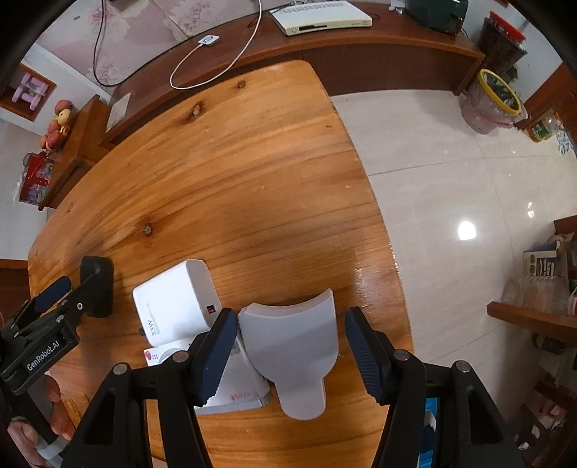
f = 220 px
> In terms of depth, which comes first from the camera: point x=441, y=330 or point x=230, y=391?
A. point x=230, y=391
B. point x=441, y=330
A
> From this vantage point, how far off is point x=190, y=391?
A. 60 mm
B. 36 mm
A
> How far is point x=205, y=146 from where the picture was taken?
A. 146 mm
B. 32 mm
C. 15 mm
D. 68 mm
A
